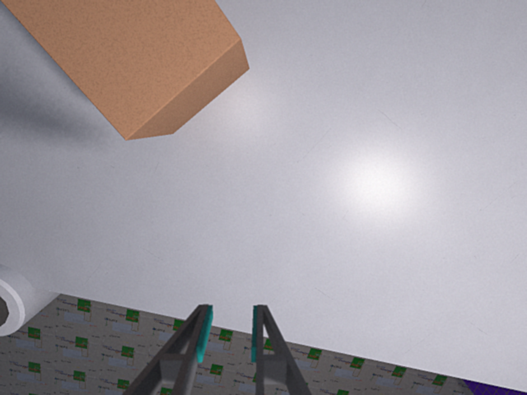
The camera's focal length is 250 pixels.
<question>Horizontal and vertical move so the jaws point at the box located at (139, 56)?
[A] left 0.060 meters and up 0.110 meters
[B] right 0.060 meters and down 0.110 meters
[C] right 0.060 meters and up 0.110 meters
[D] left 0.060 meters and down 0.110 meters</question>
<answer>[A]</answer>
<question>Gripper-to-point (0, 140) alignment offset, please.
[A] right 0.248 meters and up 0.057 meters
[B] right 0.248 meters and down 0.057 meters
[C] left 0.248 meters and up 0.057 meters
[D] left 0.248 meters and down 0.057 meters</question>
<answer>[C]</answer>
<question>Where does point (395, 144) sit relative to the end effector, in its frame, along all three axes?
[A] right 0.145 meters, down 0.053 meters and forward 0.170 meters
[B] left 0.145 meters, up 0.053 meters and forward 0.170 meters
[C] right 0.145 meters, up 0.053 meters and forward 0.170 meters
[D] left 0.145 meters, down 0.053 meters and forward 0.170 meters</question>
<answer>[C]</answer>
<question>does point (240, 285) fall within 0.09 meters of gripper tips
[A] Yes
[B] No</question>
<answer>[B]</answer>
